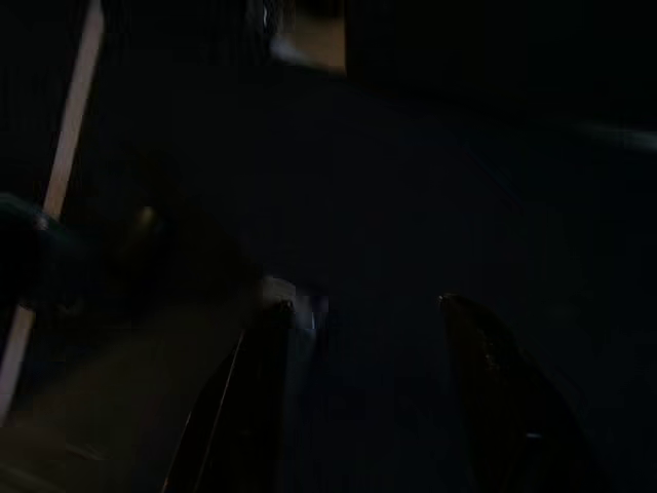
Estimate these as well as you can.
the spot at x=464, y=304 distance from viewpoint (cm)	10
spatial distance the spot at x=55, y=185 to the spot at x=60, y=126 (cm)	10
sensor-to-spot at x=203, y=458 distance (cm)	6
